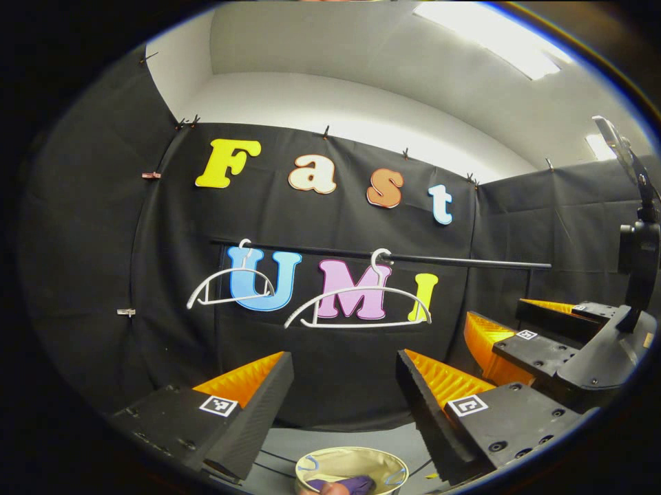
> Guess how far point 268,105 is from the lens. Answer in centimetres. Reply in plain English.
About 134 centimetres from the camera.
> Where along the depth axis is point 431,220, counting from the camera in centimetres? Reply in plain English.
119 centimetres.
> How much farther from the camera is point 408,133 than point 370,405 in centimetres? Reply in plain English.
Estimated 67 centimetres.
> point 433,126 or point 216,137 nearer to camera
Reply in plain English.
Point 216,137 sits closer.
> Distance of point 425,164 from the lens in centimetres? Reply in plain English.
I'd estimate 128 centimetres.
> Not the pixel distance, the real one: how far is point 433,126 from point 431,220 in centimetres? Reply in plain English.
Looks like 132 centimetres.
